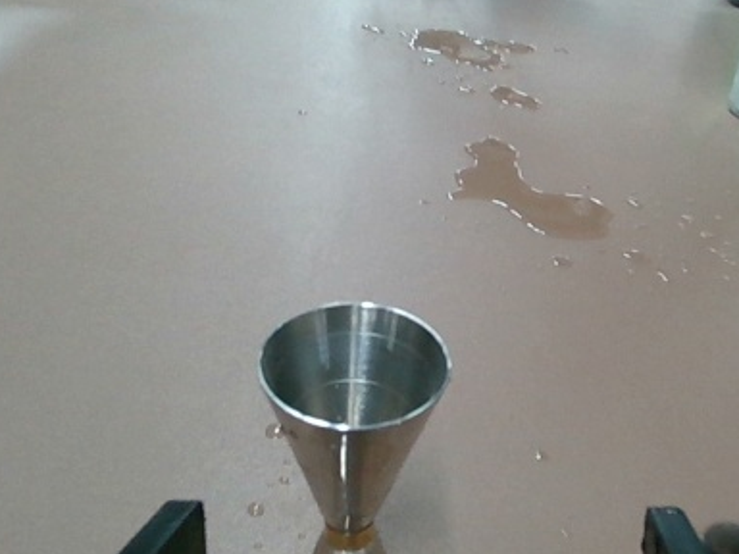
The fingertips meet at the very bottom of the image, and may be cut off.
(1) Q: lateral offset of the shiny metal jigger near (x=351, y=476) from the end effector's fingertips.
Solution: 1.9 cm left
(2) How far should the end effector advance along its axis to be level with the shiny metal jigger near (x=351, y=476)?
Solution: 2.0 cm
